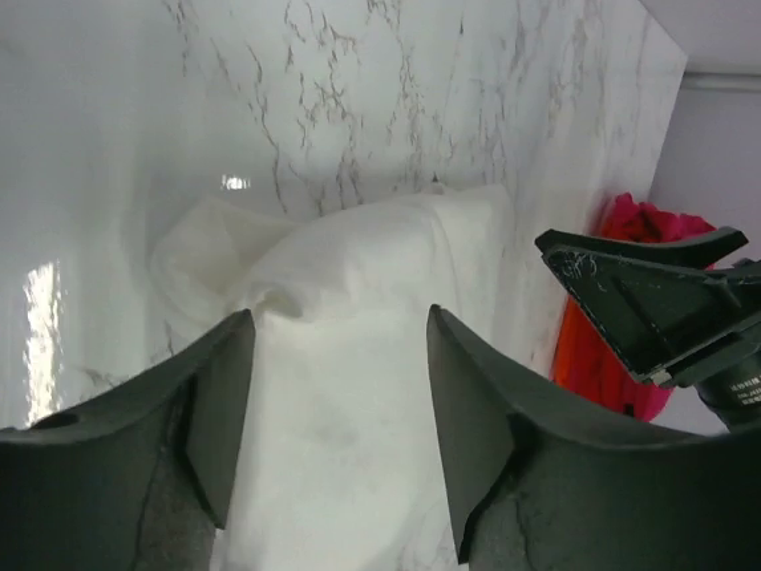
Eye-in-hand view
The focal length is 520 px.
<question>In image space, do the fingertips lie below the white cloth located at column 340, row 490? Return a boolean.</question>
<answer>False</answer>
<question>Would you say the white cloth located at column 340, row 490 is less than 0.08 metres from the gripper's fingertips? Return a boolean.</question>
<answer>False</answer>
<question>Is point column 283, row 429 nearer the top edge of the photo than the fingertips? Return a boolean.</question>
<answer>False</answer>
